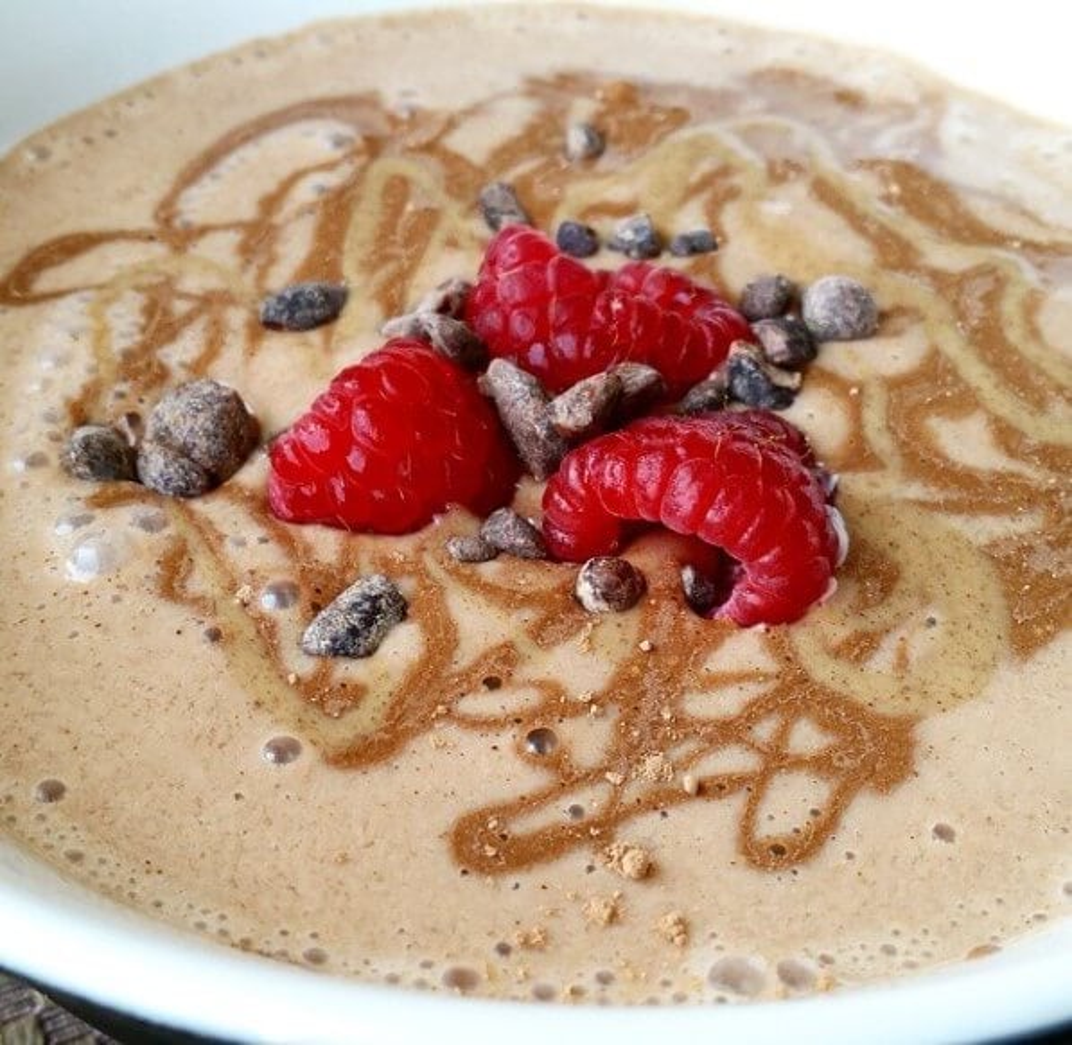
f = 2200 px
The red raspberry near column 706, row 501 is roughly 1.5 cm across.
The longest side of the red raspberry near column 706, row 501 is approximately 2.2 cm.
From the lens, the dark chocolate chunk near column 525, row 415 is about 17.2 cm away.
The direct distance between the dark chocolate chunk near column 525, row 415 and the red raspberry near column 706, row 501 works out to 1.9 cm.
